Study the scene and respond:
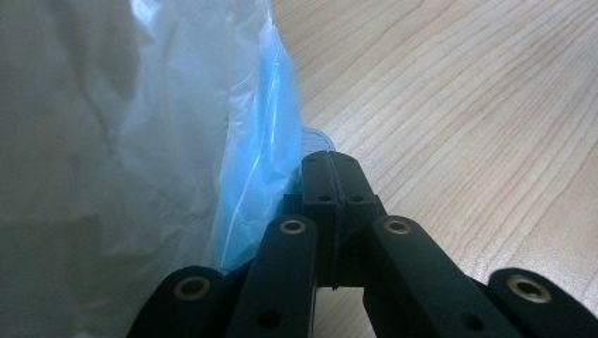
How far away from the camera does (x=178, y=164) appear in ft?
0.431

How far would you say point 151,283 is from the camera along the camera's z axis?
0.101m

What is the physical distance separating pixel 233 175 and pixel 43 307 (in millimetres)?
72

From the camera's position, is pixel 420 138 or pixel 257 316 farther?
pixel 420 138

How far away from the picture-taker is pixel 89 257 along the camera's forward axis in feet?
0.340

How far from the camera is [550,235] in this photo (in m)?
0.113

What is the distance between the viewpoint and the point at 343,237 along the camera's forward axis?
0.260 feet

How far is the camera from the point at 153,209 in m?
0.118

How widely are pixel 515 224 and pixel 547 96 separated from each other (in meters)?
0.076

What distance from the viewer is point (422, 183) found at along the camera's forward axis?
0.422 feet

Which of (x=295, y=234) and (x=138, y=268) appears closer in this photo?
(x=295, y=234)

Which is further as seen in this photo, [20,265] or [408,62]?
[408,62]

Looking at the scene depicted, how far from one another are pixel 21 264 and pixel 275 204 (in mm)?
88

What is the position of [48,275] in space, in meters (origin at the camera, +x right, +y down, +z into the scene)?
(-0.083, 0.035, 0.100)

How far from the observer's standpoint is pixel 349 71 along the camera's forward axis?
168mm

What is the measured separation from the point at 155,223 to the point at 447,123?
0.134 m

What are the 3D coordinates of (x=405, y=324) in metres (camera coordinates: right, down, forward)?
(0.019, 0.028, 0.055)

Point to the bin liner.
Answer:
(106,141)
